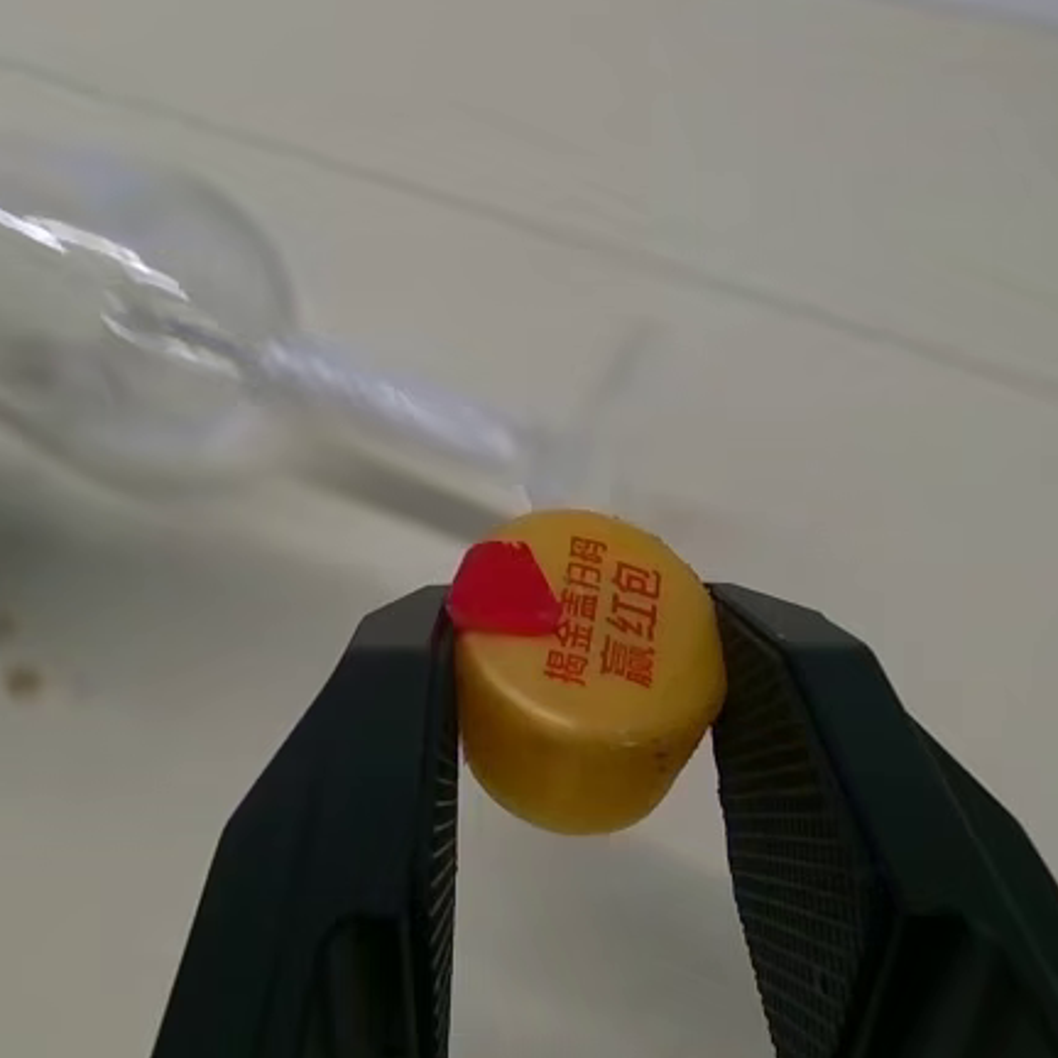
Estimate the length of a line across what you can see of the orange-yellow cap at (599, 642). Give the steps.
Real size ≈ 3.1 cm
Edge pixels: (534, 824), (640, 529)
Size in pixels = sqrt((640 - 534)^2 + (824 - 529)^2) = 313 px
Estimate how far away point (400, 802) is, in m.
0.07
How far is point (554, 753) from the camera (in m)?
0.08
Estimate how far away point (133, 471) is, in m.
0.24
